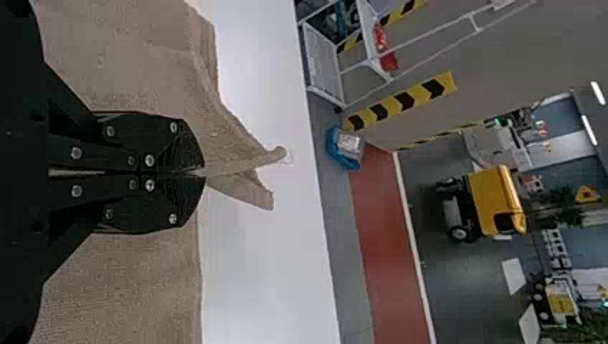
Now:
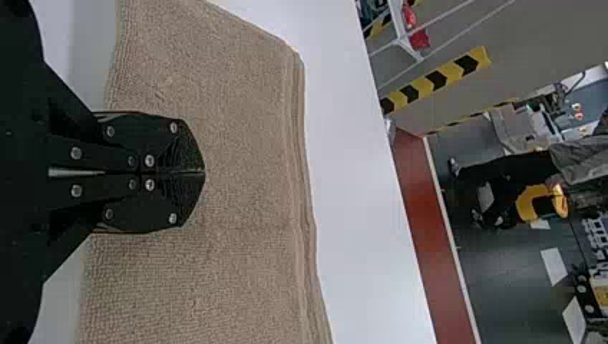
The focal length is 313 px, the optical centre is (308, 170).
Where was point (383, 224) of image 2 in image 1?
[302, 303]
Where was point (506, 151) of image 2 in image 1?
[475, 164]
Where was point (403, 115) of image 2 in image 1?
[373, 132]
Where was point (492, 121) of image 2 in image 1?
[463, 134]
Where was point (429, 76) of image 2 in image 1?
[397, 97]
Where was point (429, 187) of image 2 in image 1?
[396, 202]
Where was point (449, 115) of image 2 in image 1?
[418, 133]
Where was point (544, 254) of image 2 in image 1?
[504, 264]
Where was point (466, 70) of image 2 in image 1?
[433, 94]
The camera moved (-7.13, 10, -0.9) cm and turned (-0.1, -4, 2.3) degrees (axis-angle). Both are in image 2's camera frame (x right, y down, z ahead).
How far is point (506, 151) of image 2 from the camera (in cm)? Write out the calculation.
Match in image 1: (475, 164)
Lens distortion: small
Without the rotation = (475, 164) rotated by (0.1, 4, -2.3) degrees = (504, 156)
Shift in y = 156 - 151 = 5 px, too small to triangulate
Depth ≈ 583.1 cm
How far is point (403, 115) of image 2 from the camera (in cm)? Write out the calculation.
Match in image 1: (373, 132)
Lens distortion: small
Without the rotation = (373, 132) rotated by (0.1, 4, -2.3) degrees = (395, 128)
Shift in y = 128 - 115 = 13 px
Pixels from centre = 128 - 170 = -42 px
Depth = (focal length × move down - pixels from centre × move ahead) / shift = (313 × 10 - (-42) × (-0.9)) / 13 = (3130 - 37.8) / 13 = 3092.2 / 13 = 237.9 cm
